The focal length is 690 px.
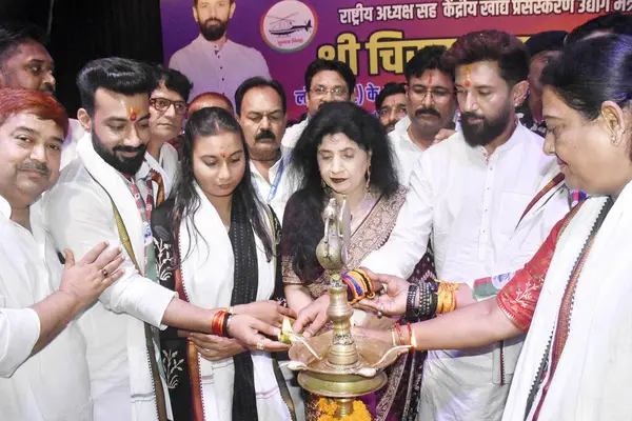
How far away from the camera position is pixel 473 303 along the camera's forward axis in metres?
2.53

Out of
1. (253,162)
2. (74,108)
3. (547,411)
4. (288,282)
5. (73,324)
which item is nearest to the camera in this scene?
(547,411)

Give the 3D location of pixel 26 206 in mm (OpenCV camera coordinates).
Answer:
(-1076, -14, 2561)

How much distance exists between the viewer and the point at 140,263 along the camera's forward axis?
9.51 ft

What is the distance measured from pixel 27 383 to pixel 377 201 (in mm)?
1712

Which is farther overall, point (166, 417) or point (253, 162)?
point (253, 162)

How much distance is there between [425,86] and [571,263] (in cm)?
247

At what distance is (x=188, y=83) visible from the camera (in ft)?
16.0

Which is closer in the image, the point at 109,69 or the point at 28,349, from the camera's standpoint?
the point at 28,349

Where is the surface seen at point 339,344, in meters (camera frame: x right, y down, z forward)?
(0.07, 0.40, 2.05)

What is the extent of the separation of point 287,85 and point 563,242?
5.11m

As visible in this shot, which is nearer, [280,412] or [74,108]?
[280,412]

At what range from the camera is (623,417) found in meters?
1.80

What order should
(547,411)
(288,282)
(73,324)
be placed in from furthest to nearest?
(288,282) > (73,324) > (547,411)

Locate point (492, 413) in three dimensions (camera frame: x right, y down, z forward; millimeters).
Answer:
(856, 984, 3338)

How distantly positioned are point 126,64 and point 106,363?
1.28 metres

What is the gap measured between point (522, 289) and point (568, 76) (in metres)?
0.76

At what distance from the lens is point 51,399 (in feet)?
8.05

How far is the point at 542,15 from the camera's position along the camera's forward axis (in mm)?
6527

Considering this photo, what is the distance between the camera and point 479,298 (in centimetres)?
269

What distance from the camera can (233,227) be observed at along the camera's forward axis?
3062 mm

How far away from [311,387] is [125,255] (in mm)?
1209

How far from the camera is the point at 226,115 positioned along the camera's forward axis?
3070 mm
